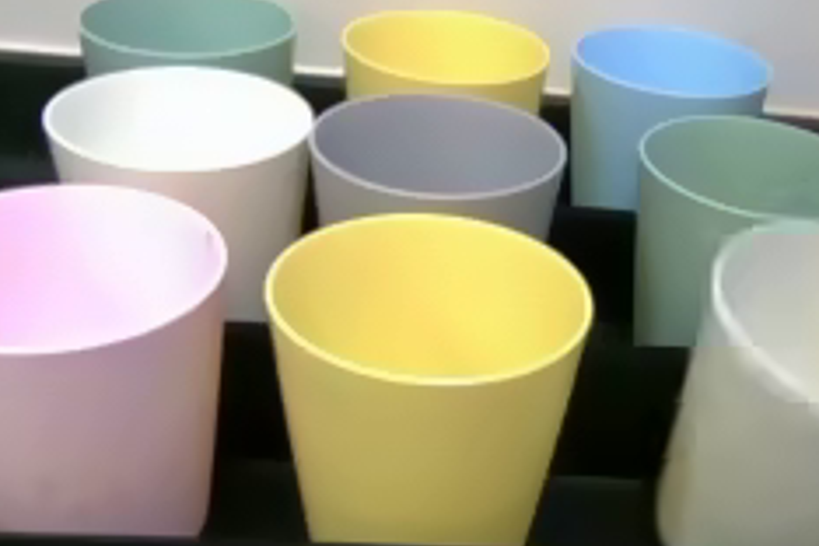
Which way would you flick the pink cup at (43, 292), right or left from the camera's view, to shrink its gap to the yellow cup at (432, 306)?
Right.

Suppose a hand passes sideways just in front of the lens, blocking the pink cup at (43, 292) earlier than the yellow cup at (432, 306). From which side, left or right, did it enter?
Left.

